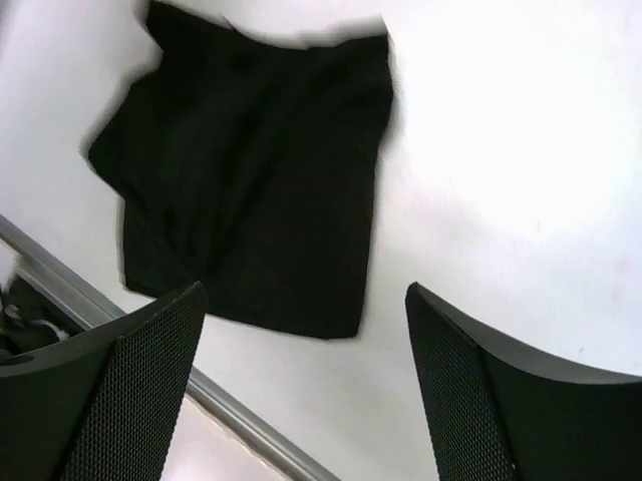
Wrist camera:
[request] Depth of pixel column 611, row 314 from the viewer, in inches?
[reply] Approximately 11.6 inches.
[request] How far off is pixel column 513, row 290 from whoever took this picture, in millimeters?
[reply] 313 millimeters or so.
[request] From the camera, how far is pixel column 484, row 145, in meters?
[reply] Around 0.310 meters.
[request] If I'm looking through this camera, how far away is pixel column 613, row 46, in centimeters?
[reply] Close to 27.7 centimeters.
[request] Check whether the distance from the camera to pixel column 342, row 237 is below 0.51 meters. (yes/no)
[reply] yes
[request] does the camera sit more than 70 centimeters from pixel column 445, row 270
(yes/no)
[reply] no
